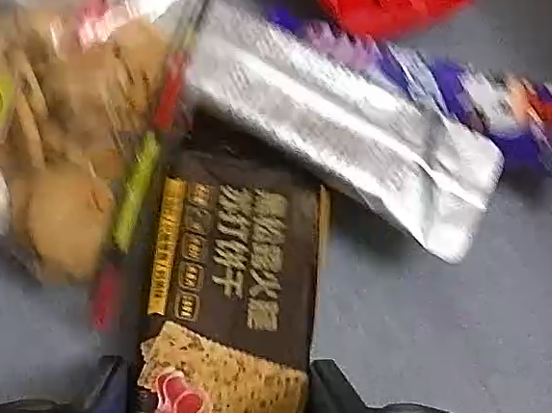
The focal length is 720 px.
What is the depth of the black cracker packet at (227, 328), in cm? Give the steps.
Real span ≈ 3.4 cm
Endpoints: (144, 323), (312, 335)
Span in pixels = sqrt((312 - 144)^2 + (335 - 323)^2) = 168 px
Distance = focal length * real span / span in pixels = 720 * 3.4 / 168 = 14.6 cm
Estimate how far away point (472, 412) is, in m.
0.172
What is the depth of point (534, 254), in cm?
20.0
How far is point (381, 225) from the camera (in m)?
0.198
